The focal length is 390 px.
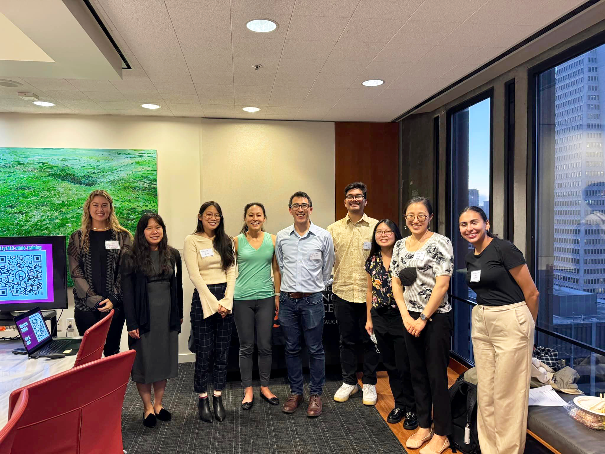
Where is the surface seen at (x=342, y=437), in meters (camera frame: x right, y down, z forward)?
(0.28, 1.48, 2.75)

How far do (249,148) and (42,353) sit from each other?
9.94 ft

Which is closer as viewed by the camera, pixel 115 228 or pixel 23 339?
pixel 23 339

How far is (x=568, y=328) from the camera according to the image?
274 centimetres

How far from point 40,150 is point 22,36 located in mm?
1888

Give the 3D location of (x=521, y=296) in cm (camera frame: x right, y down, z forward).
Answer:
(125, 39, 223)

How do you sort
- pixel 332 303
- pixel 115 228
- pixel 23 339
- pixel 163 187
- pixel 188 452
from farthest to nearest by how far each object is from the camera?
pixel 163 187 → pixel 332 303 → pixel 115 228 → pixel 188 452 → pixel 23 339

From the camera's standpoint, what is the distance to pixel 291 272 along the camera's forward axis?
3078 mm

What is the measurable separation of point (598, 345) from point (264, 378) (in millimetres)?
2395

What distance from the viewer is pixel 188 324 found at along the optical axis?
14.8 ft

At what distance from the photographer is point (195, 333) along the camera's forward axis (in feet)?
9.72

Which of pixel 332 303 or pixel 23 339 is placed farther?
pixel 332 303

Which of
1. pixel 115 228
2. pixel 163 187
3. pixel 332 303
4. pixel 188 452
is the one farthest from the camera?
pixel 163 187

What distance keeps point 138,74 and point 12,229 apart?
2.47m

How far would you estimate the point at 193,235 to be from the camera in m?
2.97

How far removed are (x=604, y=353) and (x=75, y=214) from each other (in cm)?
484

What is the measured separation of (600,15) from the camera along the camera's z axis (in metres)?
2.29

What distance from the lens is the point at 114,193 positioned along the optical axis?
4.37m

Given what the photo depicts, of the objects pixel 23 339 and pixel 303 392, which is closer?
pixel 23 339

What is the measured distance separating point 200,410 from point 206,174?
8.33 feet

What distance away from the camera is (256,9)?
2.06 metres

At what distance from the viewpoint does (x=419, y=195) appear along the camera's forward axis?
4.55 metres

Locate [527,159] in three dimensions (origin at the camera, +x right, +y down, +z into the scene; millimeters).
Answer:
(1720, -518, 2992)
